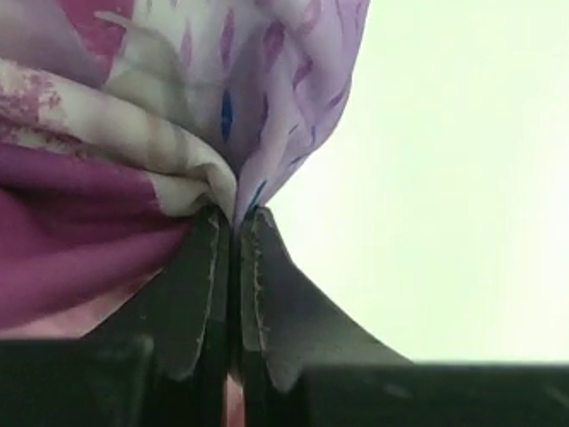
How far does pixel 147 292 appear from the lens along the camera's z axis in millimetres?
95

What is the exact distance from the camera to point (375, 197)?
0.160 meters

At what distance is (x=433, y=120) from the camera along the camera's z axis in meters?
0.156

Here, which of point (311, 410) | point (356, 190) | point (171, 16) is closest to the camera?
point (311, 410)

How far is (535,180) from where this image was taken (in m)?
0.175

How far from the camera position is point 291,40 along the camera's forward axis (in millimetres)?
134

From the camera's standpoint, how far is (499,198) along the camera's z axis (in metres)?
0.174

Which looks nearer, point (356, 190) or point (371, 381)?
point (371, 381)

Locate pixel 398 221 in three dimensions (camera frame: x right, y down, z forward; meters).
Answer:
(0.027, 0.002, 0.165)

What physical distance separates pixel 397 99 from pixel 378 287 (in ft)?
0.159

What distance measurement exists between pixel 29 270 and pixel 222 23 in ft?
0.200

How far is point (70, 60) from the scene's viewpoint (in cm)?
12.1

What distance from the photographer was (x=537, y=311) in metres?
0.199

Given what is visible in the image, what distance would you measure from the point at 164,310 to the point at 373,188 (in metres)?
0.081

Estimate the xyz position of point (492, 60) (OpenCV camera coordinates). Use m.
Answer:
(0.048, -0.035, 0.155)

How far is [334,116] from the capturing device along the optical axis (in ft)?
0.476

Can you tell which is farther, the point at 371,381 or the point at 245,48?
the point at 245,48

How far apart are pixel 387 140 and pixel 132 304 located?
0.082m

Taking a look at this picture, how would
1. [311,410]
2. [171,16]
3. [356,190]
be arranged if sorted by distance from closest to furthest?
[311,410], [171,16], [356,190]

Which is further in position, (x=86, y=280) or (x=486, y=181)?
(x=486, y=181)

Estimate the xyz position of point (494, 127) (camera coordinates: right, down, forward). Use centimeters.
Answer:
(5.0, -2.1, 16.3)

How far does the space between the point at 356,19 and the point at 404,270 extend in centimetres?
6.6
